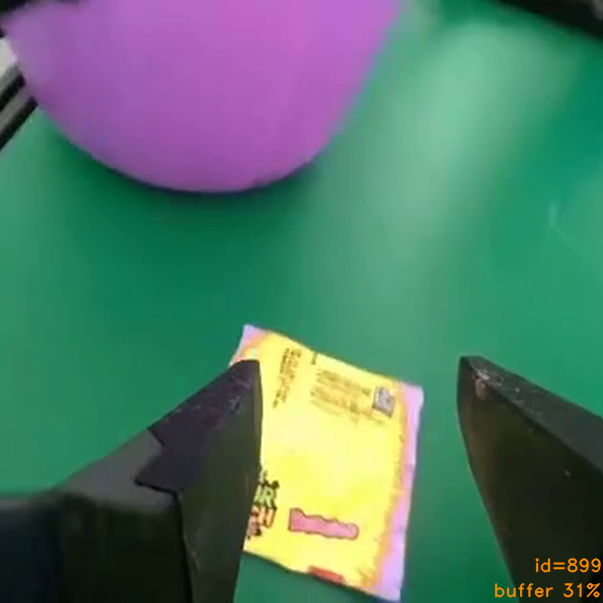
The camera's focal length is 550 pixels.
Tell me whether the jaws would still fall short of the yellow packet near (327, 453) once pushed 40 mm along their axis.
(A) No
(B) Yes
(B) Yes

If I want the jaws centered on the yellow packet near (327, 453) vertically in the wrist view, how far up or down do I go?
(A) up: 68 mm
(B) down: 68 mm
(B) down: 68 mm

